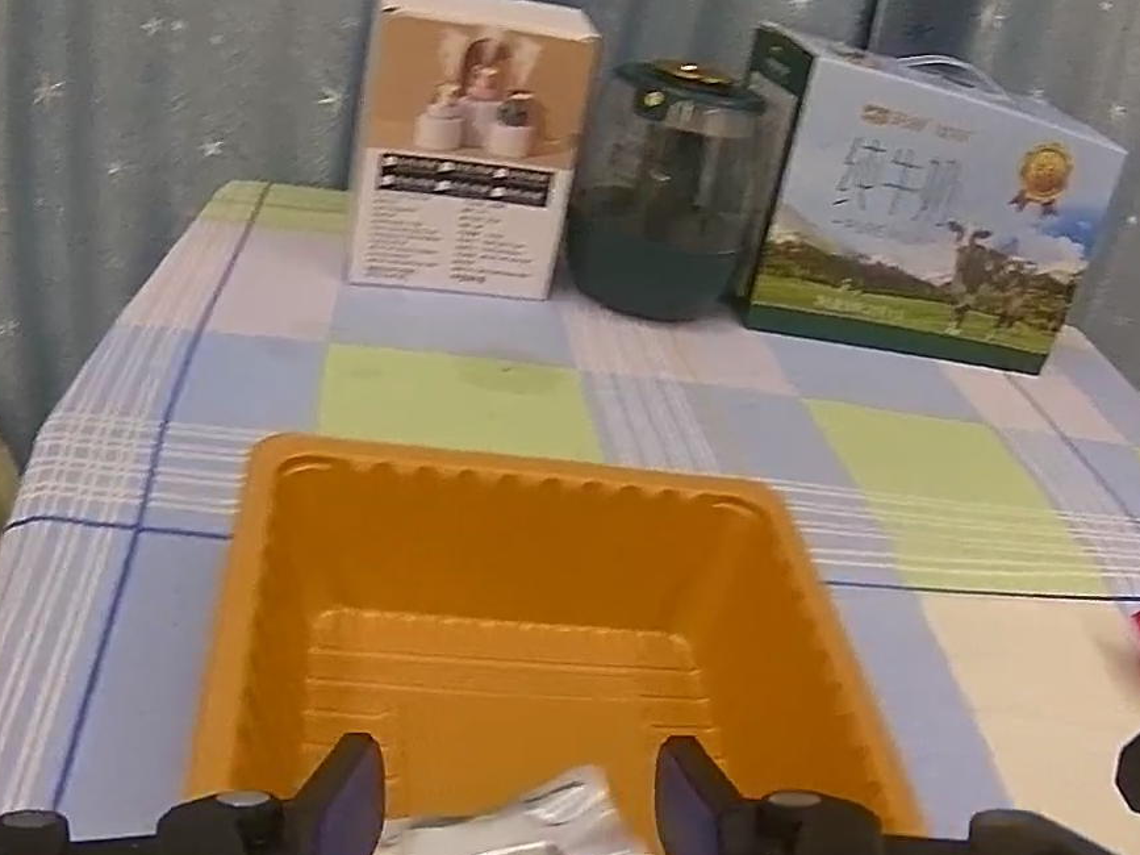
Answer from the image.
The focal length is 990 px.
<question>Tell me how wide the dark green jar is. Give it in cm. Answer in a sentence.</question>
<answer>To grasp the dark green jar, the gripper must open about 11.5 centimeters.</answer>
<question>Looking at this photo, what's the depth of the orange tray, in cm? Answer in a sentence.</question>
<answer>Looking through the camera, the orange tray is about 40.6 centimeters away.</answer>
